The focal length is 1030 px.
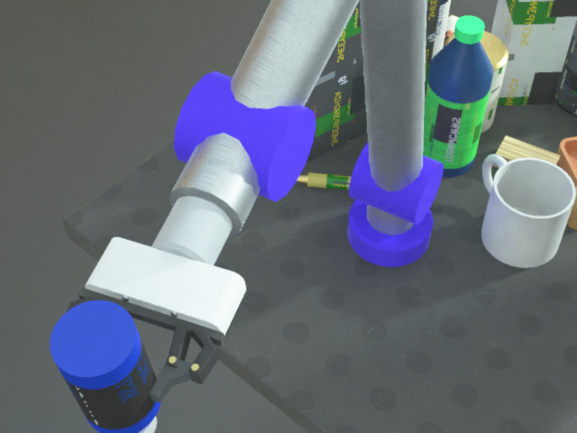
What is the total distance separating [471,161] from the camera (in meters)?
1.19

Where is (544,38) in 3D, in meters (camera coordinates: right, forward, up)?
(0.298, 1.197, 0.207)

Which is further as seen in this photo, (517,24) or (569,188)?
(517,24)

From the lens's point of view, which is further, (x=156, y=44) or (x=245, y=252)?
(x=156, y=44)

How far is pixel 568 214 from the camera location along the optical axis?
107.2 cm

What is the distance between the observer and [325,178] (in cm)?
117.4

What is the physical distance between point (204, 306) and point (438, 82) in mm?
550

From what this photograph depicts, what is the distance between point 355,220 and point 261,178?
0.42 metres

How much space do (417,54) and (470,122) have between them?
298mm

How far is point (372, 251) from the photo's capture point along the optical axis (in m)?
1.09

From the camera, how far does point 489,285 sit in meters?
1.10

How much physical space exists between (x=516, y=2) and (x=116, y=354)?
2.505 feet

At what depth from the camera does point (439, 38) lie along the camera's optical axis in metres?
1.27

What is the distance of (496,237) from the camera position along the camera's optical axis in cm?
110.3

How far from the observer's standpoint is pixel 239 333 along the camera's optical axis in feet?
3.46

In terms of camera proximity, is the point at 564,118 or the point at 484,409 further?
the point at 564,118

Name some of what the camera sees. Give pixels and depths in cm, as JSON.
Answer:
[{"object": "bottle", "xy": [105, 367], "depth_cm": 56.4}]

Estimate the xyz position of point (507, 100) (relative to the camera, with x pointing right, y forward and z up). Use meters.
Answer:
(0.270, 1.271, 0.143)
